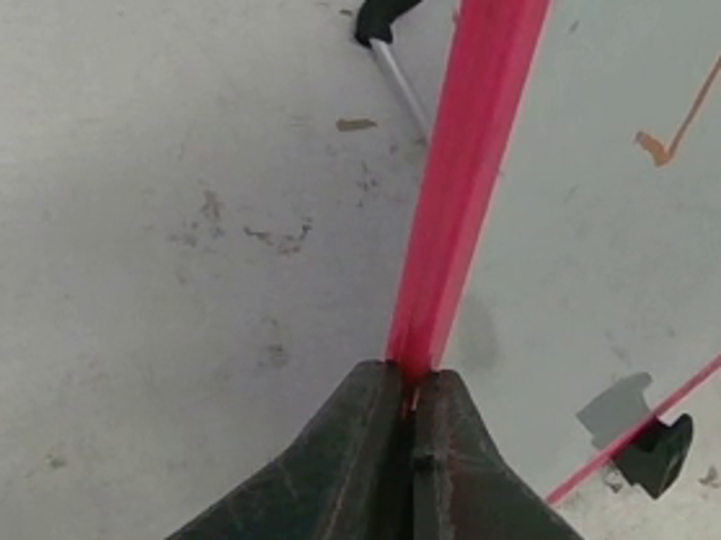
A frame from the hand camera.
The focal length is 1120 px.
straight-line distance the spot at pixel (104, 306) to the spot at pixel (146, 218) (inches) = 1.0
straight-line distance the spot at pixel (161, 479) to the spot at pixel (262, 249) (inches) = 2.6
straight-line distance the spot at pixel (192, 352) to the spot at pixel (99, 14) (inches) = 3.6
